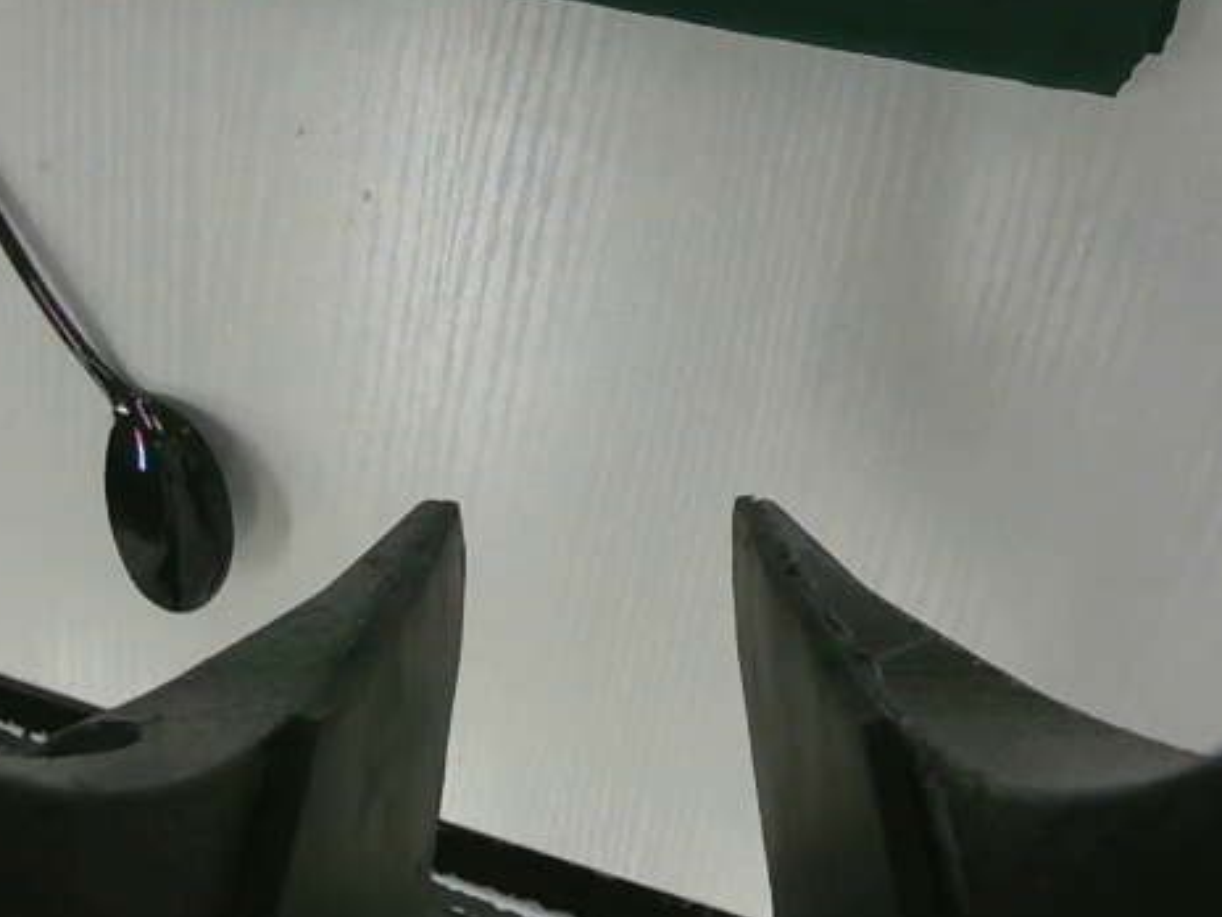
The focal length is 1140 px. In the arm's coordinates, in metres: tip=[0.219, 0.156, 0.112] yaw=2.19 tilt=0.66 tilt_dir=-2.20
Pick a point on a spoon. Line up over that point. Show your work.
Spoon: pixel (164, 472)
Spot straight below the gripper: (717, 343)
Offset right in the image ≈ -0.134 m
Offset up in the image ≈ -0.036 m
Image right, in the arm's axes = (cos(yaw), sin(yaw)) = (cos(2.19), sin(2.19)) = (-0.580, 0.814)
Image up, in the arm's axes = (-sin(yaw), cos(yaw)) = (-0.814, -0.580)
Move = offset right × image right + offset up × image up = -0.134 × (-0.580, 0.814) + (-0.036) × (-0.814, -0.580) = (0.107, -0.088) m
New position = tip + move = (0.219, 0.156) + (0.107, -0.088) = (0.326, 0.068) m
Distance to move = √(0.107² + (-0.088)²) = 0.139 m
Already lined up (within 0.02 m)? 0.139 ≥ 0.02, so no
